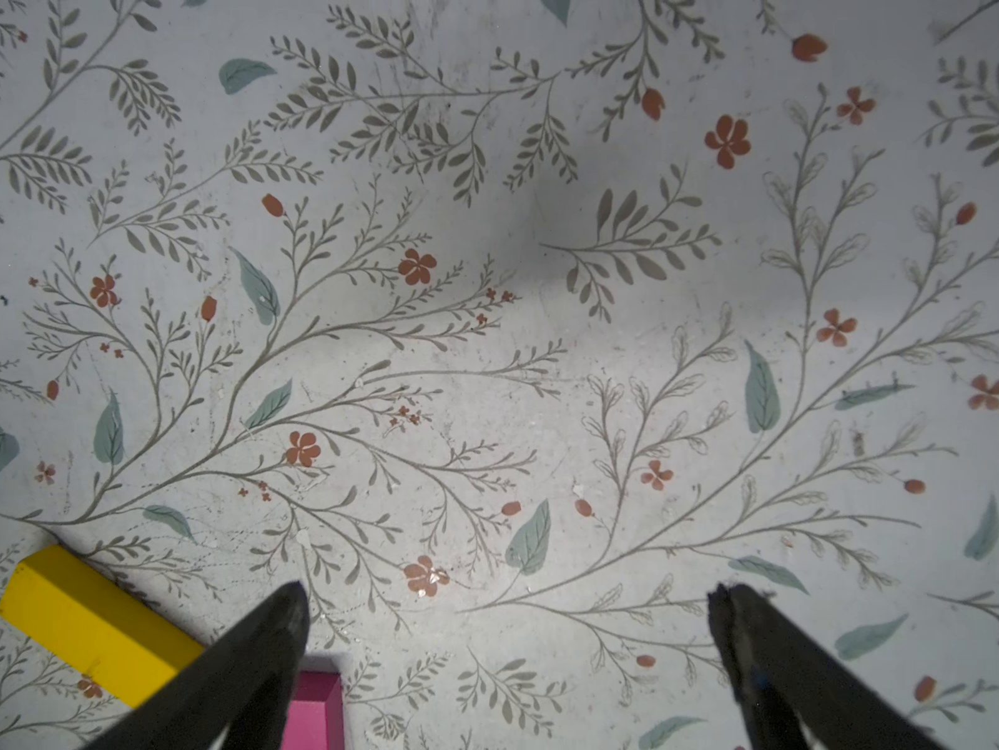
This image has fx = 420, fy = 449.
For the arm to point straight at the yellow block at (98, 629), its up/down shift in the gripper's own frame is eighty-nine millimetres down.
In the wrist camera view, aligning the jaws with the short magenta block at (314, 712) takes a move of ninety millimetres left and one hundred nineteen millimetres down.
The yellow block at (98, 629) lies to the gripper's left.
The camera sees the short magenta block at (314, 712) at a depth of one hundred eighty-three millimetres.
